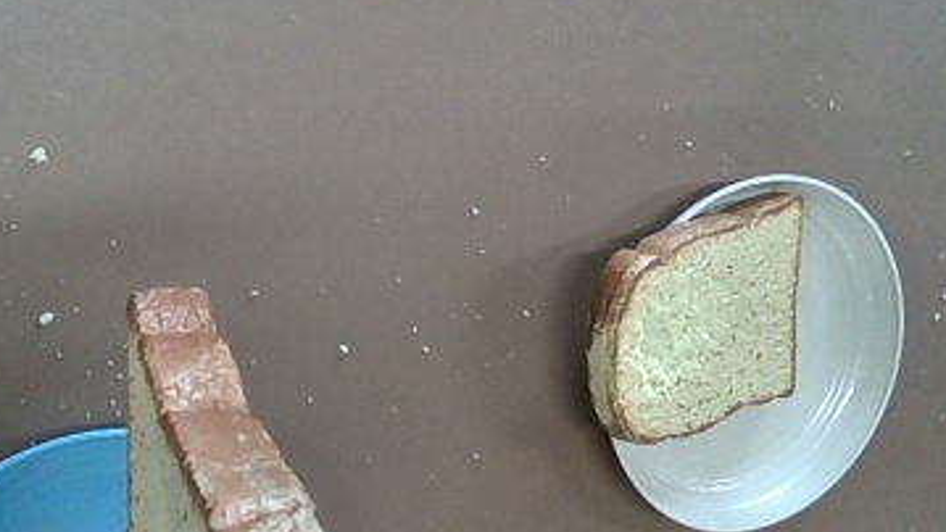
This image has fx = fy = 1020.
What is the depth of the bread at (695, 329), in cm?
52.9
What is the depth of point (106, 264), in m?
0.437
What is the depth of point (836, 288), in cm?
56.6
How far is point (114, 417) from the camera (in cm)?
45.2
